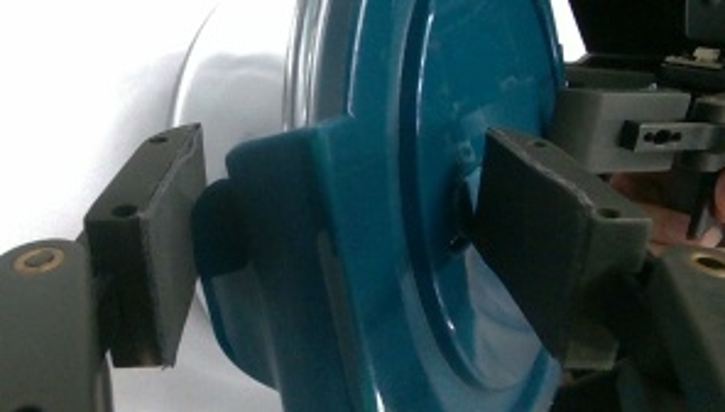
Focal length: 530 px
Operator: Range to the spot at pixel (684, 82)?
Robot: roughly 221 millimeters
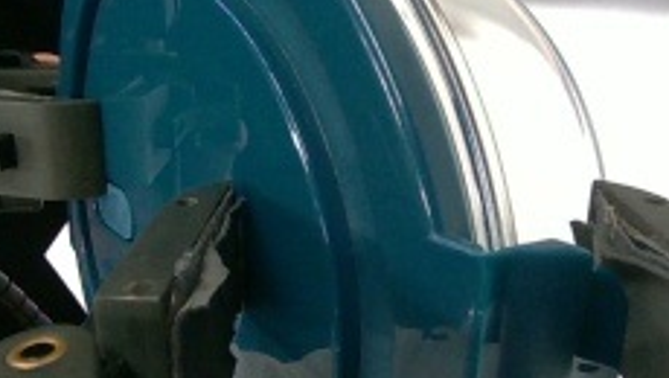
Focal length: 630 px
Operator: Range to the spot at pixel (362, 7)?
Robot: roughly 76 millimeters
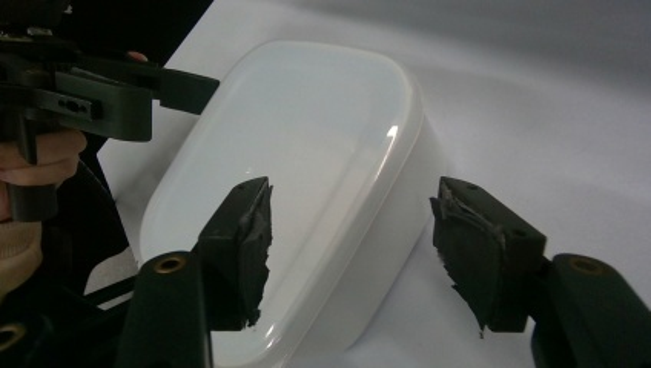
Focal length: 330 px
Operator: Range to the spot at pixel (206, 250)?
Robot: roughly 67 millimeters
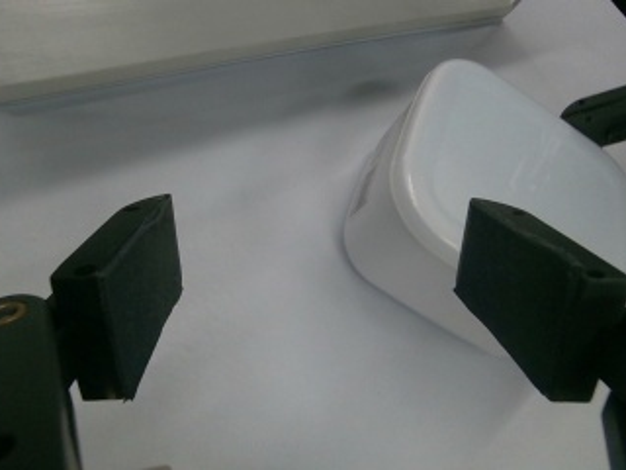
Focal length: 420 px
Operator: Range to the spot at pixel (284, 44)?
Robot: roughly 243 millimeters
